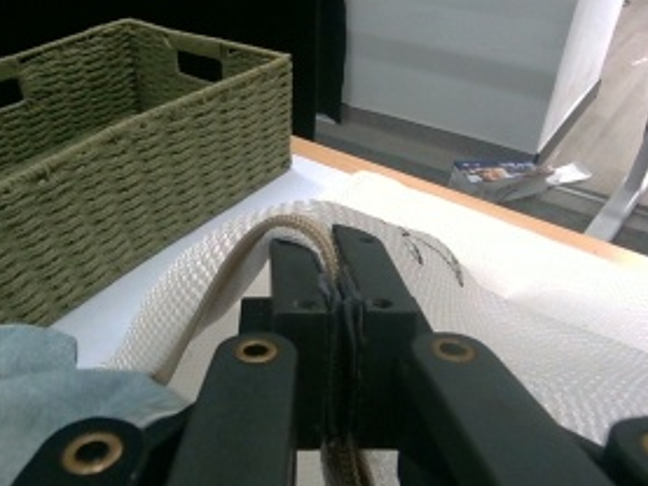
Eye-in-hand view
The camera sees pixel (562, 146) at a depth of 182 centimeters.
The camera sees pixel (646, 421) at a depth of 6 centimeters.
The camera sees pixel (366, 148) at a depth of 179 centimeters.
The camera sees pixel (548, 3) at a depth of 141 centimeters.
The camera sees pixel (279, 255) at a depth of 10 centimeters.
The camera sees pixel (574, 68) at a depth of 163 centimeters.
